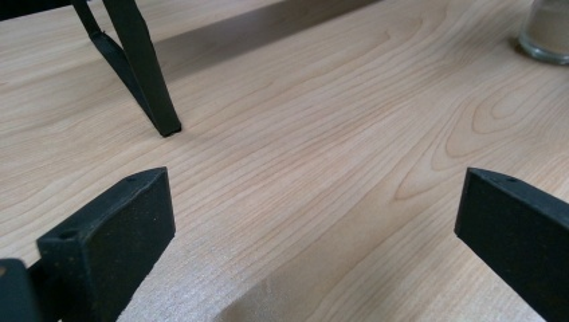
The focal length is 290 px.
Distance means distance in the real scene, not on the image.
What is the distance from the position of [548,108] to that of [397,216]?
9.3cm

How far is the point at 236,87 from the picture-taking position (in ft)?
0.480

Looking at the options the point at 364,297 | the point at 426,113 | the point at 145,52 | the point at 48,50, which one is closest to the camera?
the point at 364,297

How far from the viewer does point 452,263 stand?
0.264ft

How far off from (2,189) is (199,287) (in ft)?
0.286

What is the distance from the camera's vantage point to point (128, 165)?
0.112m

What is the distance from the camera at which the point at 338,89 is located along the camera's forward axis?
0.465 feet

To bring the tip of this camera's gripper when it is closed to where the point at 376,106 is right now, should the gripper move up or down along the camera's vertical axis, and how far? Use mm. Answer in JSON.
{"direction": "up", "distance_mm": 32}

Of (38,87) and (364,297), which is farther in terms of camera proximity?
(38,87)

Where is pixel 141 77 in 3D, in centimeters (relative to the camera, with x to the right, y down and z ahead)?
(-5.0, -3.0, 10.2)

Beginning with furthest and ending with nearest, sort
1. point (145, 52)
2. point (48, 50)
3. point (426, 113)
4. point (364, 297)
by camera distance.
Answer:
point (48, 50), point (426, 113), point (145, 52), point (364, 297)

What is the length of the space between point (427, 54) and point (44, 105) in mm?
201

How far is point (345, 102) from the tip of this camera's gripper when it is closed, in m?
0.044

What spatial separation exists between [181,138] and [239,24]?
0.119 m

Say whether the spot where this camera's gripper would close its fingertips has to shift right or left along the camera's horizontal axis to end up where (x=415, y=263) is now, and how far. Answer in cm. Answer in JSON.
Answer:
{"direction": "right", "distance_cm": 2.7}

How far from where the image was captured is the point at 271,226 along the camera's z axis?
0.092 m

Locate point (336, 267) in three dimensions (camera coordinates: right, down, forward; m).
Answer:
(0.014, 0.030, 0.081)

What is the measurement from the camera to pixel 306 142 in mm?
117

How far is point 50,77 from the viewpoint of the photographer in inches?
6.35

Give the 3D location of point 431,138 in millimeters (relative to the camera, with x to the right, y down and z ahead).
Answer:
(58, -9, 115)

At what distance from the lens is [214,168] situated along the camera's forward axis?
0.360 ft

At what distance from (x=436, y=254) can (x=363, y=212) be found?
0.92 inches

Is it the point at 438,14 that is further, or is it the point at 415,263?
the point at 438,14

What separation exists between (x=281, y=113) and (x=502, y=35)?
0.149m

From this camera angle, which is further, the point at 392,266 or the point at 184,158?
the point at 184,158

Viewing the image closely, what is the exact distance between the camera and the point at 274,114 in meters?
0.130

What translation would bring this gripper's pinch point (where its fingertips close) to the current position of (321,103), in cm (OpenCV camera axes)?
(0.7, -3.4, 2.1)
